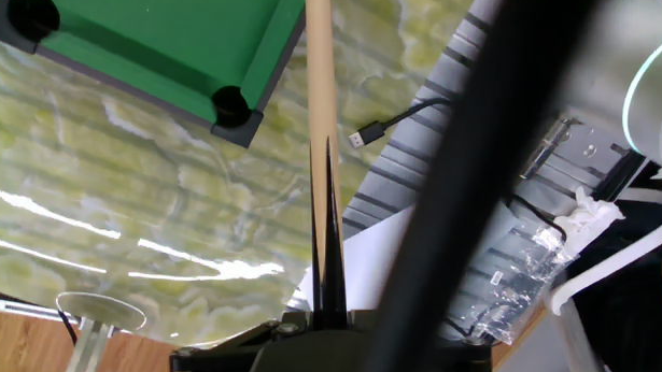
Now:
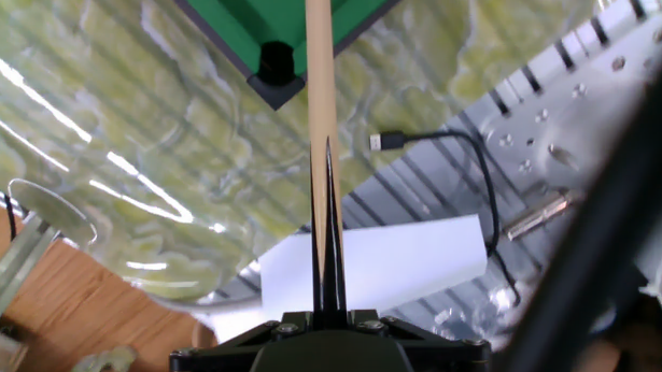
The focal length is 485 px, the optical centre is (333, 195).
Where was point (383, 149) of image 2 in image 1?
[367, 143]
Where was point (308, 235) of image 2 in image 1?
hidden
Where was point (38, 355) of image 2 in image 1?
out of view
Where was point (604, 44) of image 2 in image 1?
out of view
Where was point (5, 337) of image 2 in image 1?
out of view
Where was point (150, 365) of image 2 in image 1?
out of view
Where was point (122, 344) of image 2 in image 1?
out of view
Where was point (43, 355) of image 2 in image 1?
out of view
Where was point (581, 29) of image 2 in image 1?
out of view
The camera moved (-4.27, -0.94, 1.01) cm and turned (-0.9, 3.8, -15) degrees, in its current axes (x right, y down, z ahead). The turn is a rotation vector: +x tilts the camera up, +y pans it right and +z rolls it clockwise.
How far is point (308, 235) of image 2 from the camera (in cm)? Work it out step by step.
Match in image 1: hidden, so can't triangulate
Estimated depth ≈ 63.9 cm
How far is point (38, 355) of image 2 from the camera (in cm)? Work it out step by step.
Match in image 1: out of view, so can't triangulate
Estimated depth ≈ 211.3 cm
